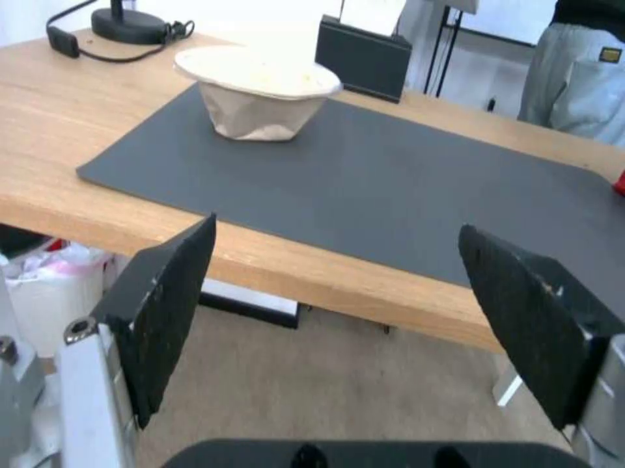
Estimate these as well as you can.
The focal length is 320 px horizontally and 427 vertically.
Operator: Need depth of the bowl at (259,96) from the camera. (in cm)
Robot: 35.8 cm.
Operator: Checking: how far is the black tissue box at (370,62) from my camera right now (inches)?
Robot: 25.8 in.
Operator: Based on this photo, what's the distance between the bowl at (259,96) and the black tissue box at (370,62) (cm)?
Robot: 37.8 cm.
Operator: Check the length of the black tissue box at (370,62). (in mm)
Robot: 189 mm.
